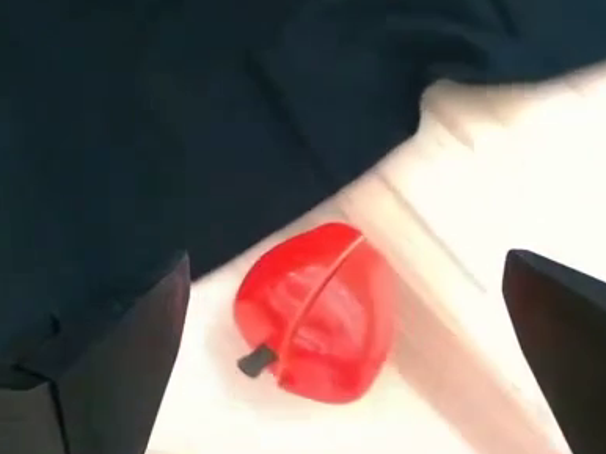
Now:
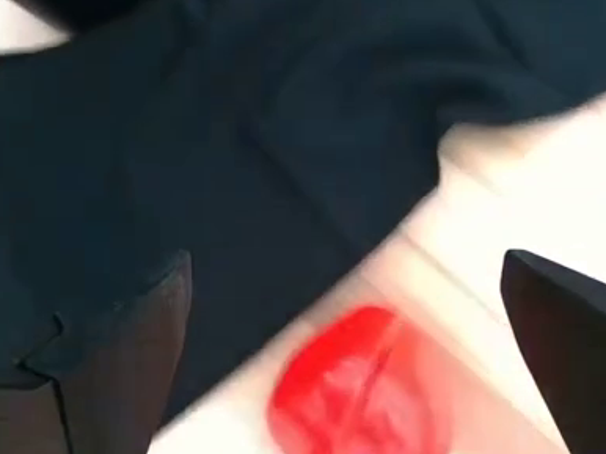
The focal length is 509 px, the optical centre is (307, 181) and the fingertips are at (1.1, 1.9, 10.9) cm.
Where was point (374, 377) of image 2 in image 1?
[329, 280]
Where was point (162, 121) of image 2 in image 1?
[173, 42]
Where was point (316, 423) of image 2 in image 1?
[275, 311]
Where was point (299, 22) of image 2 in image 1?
out of view
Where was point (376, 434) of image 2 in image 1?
[325, 325]
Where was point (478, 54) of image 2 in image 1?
[470, 18]
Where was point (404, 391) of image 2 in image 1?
[354, 296]
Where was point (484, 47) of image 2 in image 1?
[477, 13]
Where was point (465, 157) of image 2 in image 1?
[443, 110]
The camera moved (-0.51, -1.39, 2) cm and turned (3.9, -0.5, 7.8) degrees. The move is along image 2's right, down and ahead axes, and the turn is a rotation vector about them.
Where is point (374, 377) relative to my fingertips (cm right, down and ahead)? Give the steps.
Match in image 1: (329, 280)
Lens distortion: small
Corrected for the turn = (329, 280) rotated by (-3.9, 0.5, -7.8) degrees = (350, 312)
Shift in y = 312 - 377 = -65 px
Pixels from centre = 312 - 181 = 131 px
Depth = (focal length * move down - pixels from centre * move ahead) / shift = (509 * (-1.39) - 131 * 2) / (-65) = (-707.51 - 262) / (-65) = -969.51 / (-65) = 14.9 cm
Right of the camera = (x - centre x) * depth / focal length = (374 - 307) * 14.9 / 509 = 2.0 cm
Down from the camera = (y - centre y) * depth / focal length = (377 - 181) * 14.9 / 509 = 5.7 cm
Offset = (right, down, depth) - fingertips = (2.0, 5.7, 14.9) - (1.1, 1.9, 10.9) = (0.9, 3.8, 4.0) cm
Would the fingertips close on that exact spot? no
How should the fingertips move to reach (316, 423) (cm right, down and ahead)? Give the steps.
Match in image 1: (275, 311)
Lens distortion: small
Corrected for the turn = (275, 311) rotated by (-3.9, 0.5, -7.8) degrees = (300, 351)
Shift in y = 351 - 423 = -72 px
Pixels from centre = 351 - 181 = 170 px
Depth = (focal length * move down - pixels from centre * move ahead) / shift = (509 * (-1.39) - 170 * 2) / (-72) = (-707.51 - 340) / (-72) = -1047.51 / (-72) = 14.5 cm
Right of the camera = (x - centre x) * depth / focal length = (316 - 307) * 14.5 / 509 = 0.3 cm
Down from the camera = (y - centre y) * depth / focal length = (423 - 181) * 14.5 / 509 = 6.9 cm
Offset = (right, down, depth) - fingertips = (0.3, 6.9, 14.5) - (1.1, 1.9, 10.9) = (-0.8, 5.0, 3.6) cm
Would the fingertips close on that exact spot? no
